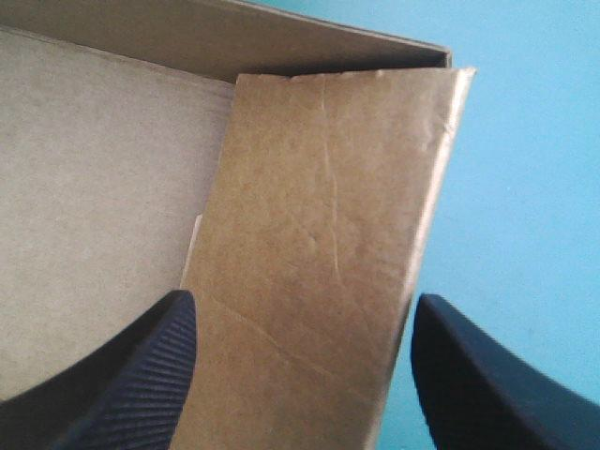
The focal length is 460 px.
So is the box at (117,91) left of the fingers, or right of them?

Left for the box at (117,91).

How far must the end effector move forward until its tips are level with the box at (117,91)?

Roughly 4.8 in ahead of the tips.

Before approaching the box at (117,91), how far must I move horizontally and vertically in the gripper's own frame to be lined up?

Go 3.5 in left and 1.8 in up.

